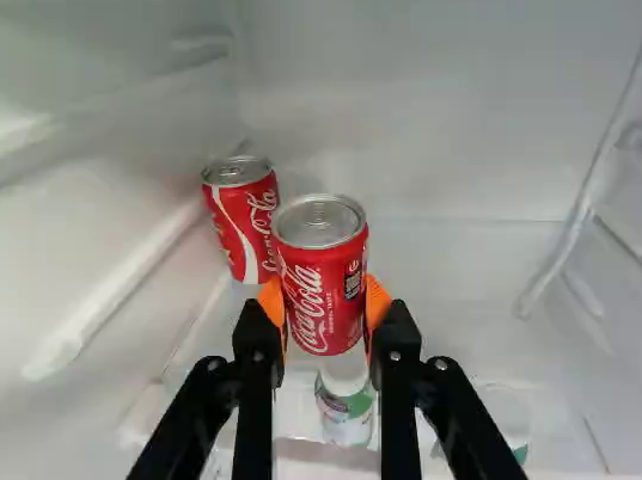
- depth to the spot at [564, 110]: 259 mm
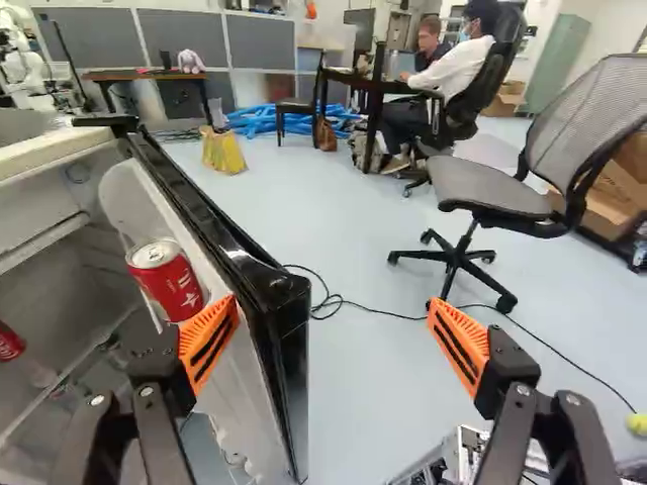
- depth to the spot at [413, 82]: 1734 mm
